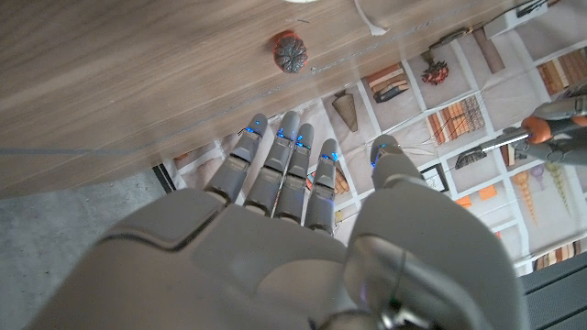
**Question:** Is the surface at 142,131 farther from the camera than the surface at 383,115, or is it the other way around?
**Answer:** The surface at 383,115.

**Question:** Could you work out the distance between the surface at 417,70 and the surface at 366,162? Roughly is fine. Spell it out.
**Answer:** Thirteen inches.

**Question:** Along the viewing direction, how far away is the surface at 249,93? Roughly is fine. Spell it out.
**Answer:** Sixteen inches.

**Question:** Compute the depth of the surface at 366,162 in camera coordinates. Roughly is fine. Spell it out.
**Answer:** Twenty-eight inches.

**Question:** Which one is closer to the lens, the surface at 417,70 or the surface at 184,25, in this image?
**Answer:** The surface at 184,25.

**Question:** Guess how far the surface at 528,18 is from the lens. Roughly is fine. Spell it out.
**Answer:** Twenty-six inches.

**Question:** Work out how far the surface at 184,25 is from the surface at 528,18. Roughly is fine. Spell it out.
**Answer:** Forty inches.

